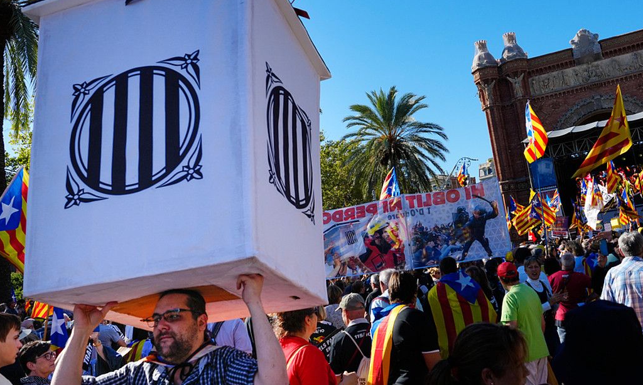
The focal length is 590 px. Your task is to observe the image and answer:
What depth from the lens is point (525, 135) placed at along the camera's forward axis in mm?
38196

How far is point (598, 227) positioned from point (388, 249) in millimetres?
10981

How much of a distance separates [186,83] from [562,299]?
6.19 metres

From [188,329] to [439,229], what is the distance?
35.2ft

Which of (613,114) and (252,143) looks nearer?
(252,143)

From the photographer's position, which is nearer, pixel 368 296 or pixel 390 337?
pixel 390 337

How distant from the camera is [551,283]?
25.0 feet

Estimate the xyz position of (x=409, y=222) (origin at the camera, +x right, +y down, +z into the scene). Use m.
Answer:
(1.98, 0.67, 13.12)

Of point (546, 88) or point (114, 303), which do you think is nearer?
point (114, 303)

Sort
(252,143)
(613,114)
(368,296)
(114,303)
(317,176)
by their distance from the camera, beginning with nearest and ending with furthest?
1. (252,143)
2. (114,303)
3. (317,176)
4. (368,296)
5. (613,114)

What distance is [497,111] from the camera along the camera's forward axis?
39175mm

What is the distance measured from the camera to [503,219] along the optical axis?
12281 mm

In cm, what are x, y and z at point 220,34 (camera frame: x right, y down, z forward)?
(-43, -68, 254)

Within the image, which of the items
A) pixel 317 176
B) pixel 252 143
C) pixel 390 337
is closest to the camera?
pixel 252 143

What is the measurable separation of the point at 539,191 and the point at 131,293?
3599 centimetres

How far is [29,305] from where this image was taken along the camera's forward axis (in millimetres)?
14909

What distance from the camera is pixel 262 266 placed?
2.32 meters

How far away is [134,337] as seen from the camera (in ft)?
28.7

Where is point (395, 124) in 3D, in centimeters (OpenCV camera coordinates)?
(369, -337, 2903)

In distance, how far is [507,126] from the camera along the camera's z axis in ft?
129

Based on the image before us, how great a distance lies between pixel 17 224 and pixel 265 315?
716cm

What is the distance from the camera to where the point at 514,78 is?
129ft

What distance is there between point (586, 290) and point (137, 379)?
6.24 meters
